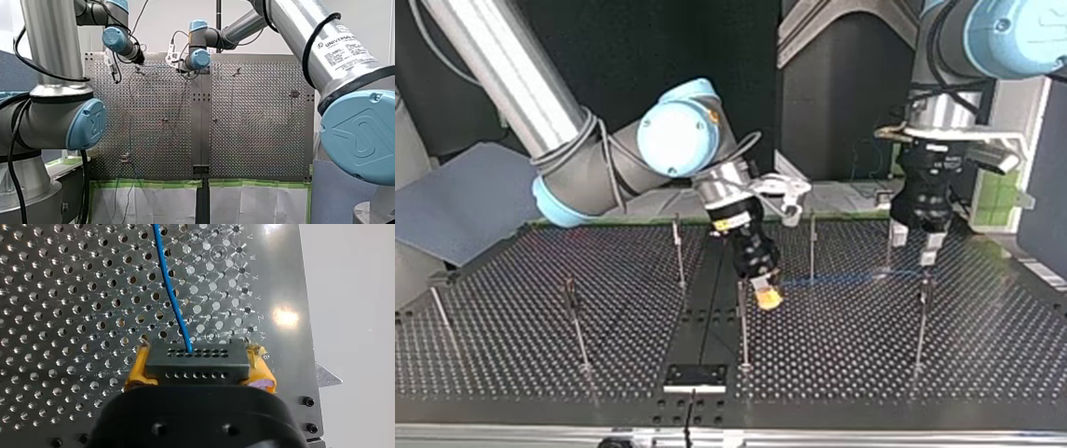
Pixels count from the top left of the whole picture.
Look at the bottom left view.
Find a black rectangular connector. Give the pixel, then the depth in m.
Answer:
[196,359], 0.115 m

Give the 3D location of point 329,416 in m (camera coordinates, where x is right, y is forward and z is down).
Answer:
(0.155, 0.335, 0.085)

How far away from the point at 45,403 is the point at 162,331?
14.6 centimetres

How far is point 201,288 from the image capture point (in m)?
0.295

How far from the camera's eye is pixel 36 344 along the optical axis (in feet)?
0.969

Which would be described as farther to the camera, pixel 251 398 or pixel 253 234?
pixel 253 234

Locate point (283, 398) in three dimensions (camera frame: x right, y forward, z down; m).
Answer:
(0.094, 0.313, 0.060)

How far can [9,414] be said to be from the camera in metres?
0.301

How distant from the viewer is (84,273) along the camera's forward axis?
0.937ft

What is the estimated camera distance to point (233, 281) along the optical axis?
0.293 m

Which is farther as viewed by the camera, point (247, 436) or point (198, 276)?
point (198, 276)

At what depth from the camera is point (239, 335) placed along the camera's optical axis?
306 mm

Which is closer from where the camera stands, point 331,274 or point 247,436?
point 247,436

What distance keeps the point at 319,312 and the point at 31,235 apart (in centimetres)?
31.9

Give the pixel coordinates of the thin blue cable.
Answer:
(171, 294)

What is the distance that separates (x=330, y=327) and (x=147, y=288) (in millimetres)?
209

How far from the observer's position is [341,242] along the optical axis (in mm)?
308

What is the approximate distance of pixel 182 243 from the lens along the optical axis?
28.5 centimetres

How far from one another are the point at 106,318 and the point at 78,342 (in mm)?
39
